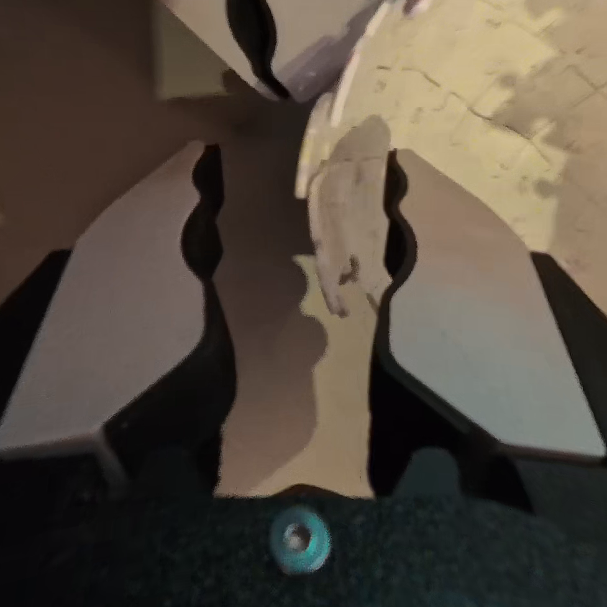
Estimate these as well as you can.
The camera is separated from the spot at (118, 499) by 7.2 cm.
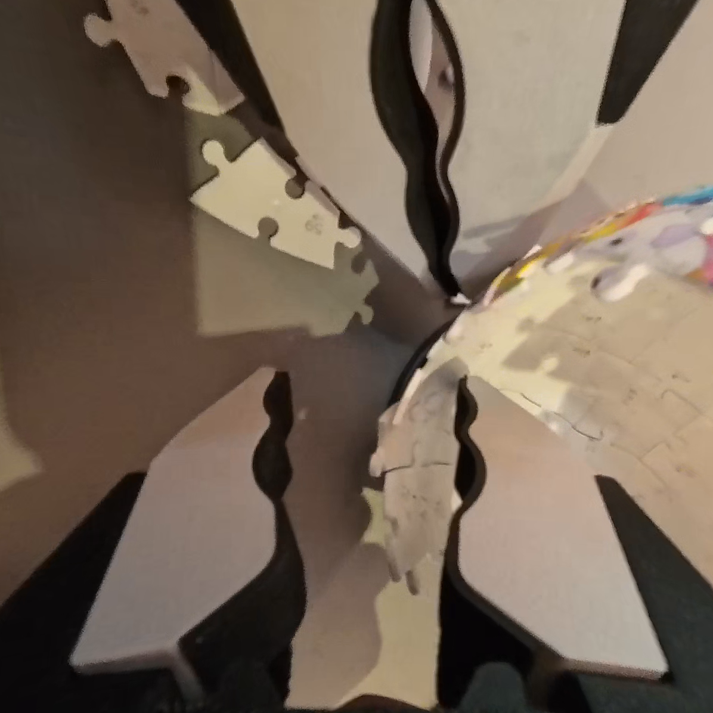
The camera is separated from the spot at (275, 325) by 14.4 cm.
